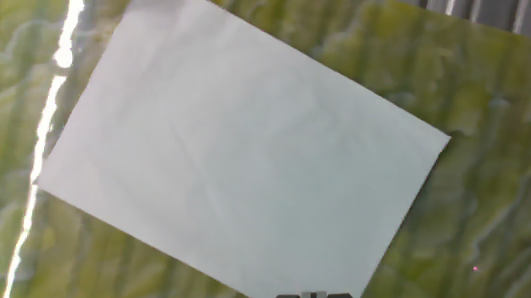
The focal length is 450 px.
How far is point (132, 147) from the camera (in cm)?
39.4
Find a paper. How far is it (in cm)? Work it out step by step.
Position in the image: (238, 156)
Opposite edges: (92, 77), (391, 237)
Span in pixels = √((391 − 92)² + (237 − 77)²) = 339 px
True span ≈ 29.4 cm
Depth = focal length × true span ÷ span in pixels = 450 × 29.4 ÷ 339 = 39.0 cm
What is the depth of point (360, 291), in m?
0.401
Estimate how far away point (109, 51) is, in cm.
39.1
